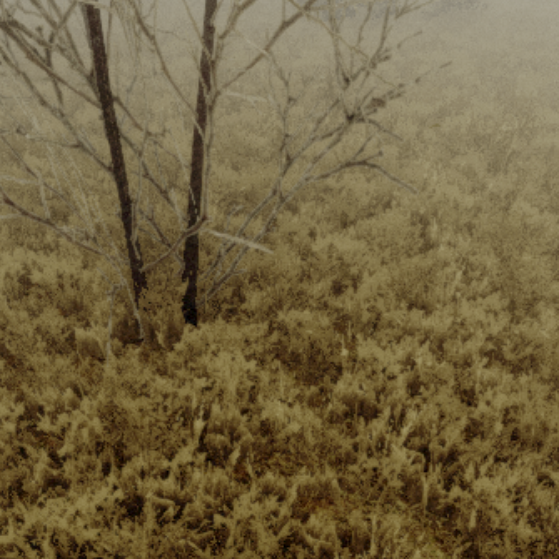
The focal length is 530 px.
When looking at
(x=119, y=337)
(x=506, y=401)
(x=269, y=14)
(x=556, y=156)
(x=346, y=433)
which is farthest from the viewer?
(x=269, y=14)

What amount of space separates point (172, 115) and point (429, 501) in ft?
29.7

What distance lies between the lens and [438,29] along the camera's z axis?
18.7 meters

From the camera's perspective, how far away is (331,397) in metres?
4.61

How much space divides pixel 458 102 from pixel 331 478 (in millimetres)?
9033

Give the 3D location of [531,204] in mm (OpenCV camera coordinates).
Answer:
(3180, -864, 7467)

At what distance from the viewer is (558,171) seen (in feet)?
27.4

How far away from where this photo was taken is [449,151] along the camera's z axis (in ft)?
32.3

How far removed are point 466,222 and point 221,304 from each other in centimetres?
357

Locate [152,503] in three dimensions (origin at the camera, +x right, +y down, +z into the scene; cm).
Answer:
(-86, 152, 336)

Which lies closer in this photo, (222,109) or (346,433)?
(346,433)

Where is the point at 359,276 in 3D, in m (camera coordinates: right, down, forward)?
(0.85, 0.02, 6.08)

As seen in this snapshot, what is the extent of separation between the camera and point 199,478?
3485 millimetres

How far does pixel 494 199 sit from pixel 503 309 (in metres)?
2.68

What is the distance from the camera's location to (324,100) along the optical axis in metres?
11.1

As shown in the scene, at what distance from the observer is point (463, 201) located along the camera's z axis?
7.08 metres

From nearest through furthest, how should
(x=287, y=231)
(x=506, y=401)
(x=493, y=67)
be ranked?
(x=506, y=401) < (x=287, y=231) < (x=493, y=67)

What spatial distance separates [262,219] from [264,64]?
289 inches

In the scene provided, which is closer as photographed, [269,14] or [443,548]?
[443,548]

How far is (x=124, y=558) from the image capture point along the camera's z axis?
3027 mm

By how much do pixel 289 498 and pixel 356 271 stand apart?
120 inches

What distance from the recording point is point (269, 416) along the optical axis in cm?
399
